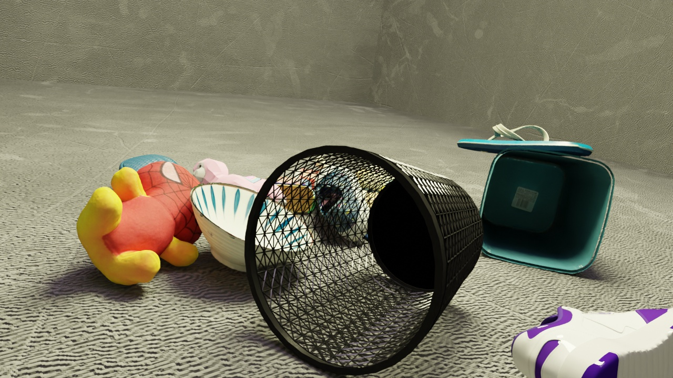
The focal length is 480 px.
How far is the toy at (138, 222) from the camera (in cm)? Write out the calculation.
Opposite edges: (145, 165), (144, 282)
Real size across the view: about 15.5 cm
Size in the image = sqrt((145 - 144)^2 + (282 - 165)^2) = 117 px
Depth = focal length * real size / size in the image = 480 * 15.5 / 117 = 63.6 cm
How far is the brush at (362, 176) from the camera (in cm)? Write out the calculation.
Opposite edges: (316, 156), (375, 198)
Real size across the view: about 14.9 cm
Size in the image = sqrt((375 - 316)^2 + (198 - 156)^2) = 72 px
Depth = focal length * real size / size in the image = 480 * 14.9 / 72 = 99.3 cm
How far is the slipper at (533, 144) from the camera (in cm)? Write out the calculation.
Opposite edges: (457, 142), (591, 146)
Real size across the view: about 26.1 cm
Size in the image = sqrt((591 - 457)^2 + (146 - 142)^2) = 134 px
Depth = focal length * real size / size in the image = 480 * 26.1 / 134 = 93.5 cm
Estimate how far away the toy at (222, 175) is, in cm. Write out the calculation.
Opposite edges: (192, 169), (282, 192)
Real size across the view: about 16.0 cm
Size in the image = sqrt((282 - 192)^2 + (192 - 169)^2) = 93 px
Depth = focal length * real size / size in the image = 480 * 16.0 / 93 = 82.6 cm
